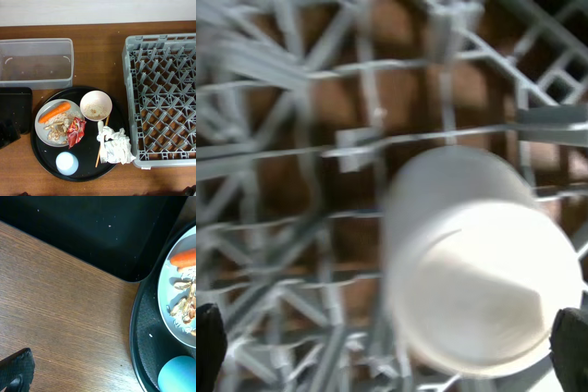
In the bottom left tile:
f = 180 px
camera range to the light blue cup near (182, 374):
0.25 metres
finger alignment to the light blue cup near (182, 374):
right: 0.09 metres, then down: 0.14 metres
gripper advance to level with the shallow black rectangular tray near (82, 228):
0.16 metres
the shallow black rectangular tray near (82, 228) offset left or right:
left: 0.05 metres
